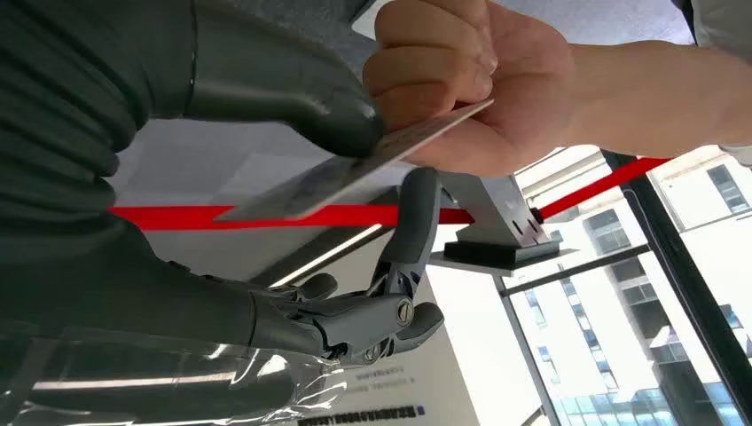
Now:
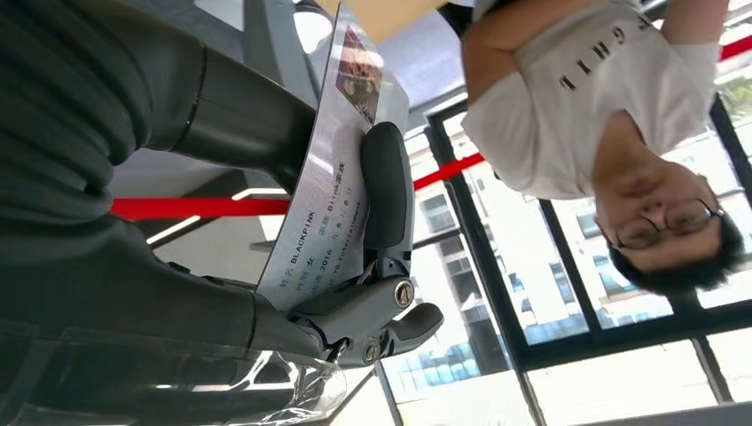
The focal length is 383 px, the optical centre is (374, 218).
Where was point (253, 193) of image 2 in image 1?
hidden
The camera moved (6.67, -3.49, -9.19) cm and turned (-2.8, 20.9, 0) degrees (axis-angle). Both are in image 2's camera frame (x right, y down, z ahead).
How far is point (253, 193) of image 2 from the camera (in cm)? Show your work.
Same point in image 1: hidden, so can't triangulate
Depth by eye ≈ 227.2 cm
